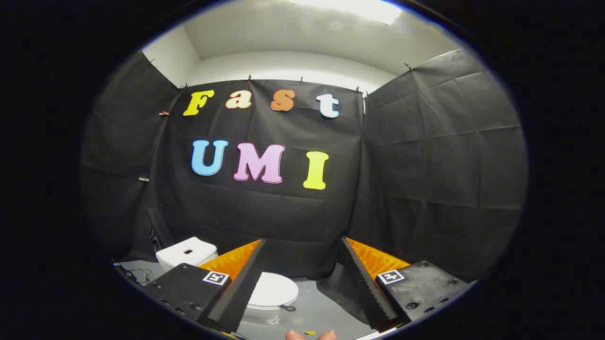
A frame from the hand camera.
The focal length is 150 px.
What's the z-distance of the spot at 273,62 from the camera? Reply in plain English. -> It's 1.306 metres away.
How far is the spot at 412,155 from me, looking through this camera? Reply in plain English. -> It's about 0.730 metres away.
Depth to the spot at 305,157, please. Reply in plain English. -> 1.115 metres.
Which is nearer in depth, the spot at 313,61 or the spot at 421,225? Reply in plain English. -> The spot at 421,225, it seems.
